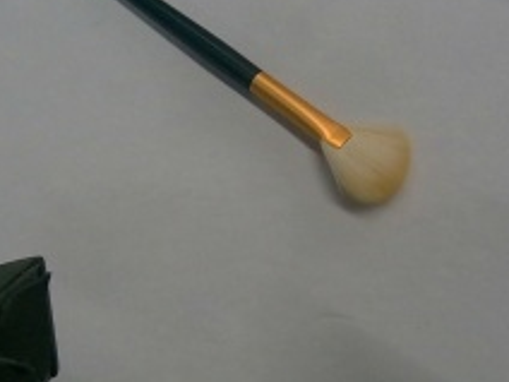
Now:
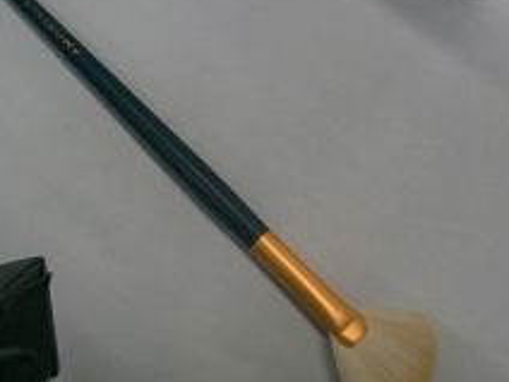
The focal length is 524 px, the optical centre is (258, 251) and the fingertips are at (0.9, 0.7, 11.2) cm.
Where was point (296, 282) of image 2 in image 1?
[289, 106]
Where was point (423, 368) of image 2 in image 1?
[401, 159]
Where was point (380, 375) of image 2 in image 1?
[364, 162]
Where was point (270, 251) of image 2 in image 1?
[265, 85]
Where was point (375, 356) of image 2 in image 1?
[359, 151]
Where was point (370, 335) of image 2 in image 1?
[354, 138]
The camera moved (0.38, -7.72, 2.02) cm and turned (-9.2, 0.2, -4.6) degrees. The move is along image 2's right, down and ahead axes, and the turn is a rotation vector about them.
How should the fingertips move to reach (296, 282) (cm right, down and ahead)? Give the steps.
In image 1: (289, 106)
Lens distortion: small
Corrected for the turn = (289, 106) rotated by (9.2, -0.2, 4.6) degrees = (305, 14)
Parallax in y = 14 - 282 = -268 px
Pixels from centre = 14 - 251 = -237 px
Depth = (focal length * move down - pixels from centre * move ahead) / parallax = (524 * (-7.72) - (-237) * 2.02) / (-268) = (-4045.28 - (-478.74)) / (-268) = -3566.54 / (-268) = 13.3 cm
Right of the camera = (x - centre x) * depth / focal length = (296 - 258) * 13.3 / 524 = 1.0 cm
Down from the camera = (y - centre y) * depth / focal length = (282 - 251) * 13.3 / 524 = 0.8 cm
From the fingertips = (right, down, depth) - fingertips = (1.0, 0.8, 13.3) - (0.9, 0.7, 11.2) = (0.1, 0.1, 2.1) cm
Would closing now pinch that exact spot? no
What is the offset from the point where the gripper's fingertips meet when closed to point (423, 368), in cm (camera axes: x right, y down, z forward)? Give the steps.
In image 1: (401, 159)
Lens distortion: small
Corrected for the turn = (401, 159) rotated by (9.2, -0.2, 4.6) degrees = (415, 82)
Parallax in y = 82 - 368 = -286 px
Pixels from centre = 82 - 251 = -169 px
Depth = (focal length * move down - pixels from centre * move ahead) / parallax = (524 * (-7.72) - (-169) * 2.02) / (-286) = (-4045.28 - (-341.38)) / (-286) = -3703.9 / (-286) = 13.0 cm
Right of the camera = (x - centre x) * depth / focal length = (423 - 258) * 13.0 / 524 = 4.1 cm
Down from the camera = (y - centre y) * depth / focal length = (368 - 251) * 13.0 / 524 = 2.9 cm
From the fingertips = (right, down, depth) - fingertips = (4.1, 2.9, 13.0) - (0.9, 0.7, 11.2) = (3.2, 2.2, 1.8) cm
Would closing now pinch that exact spot? no
